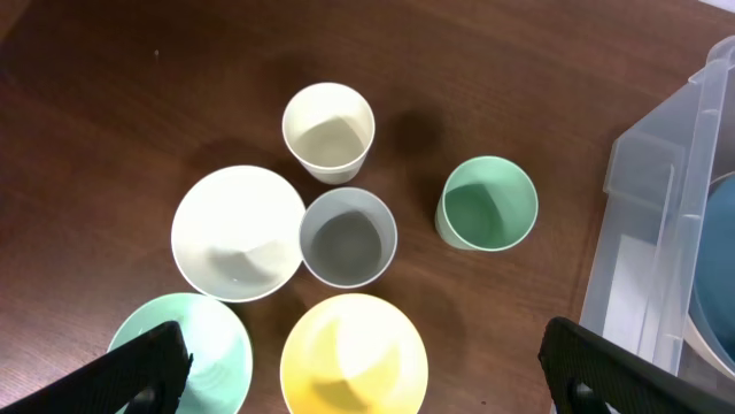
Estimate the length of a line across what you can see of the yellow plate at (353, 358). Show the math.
Real size ~ 11.9 cm
Opposite edges: (283, 354), (425, 354)
Size in pixels = 425 - 283 = 142 px
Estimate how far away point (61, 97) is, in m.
0.40
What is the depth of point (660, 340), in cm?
23.2
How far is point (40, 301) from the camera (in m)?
0.36
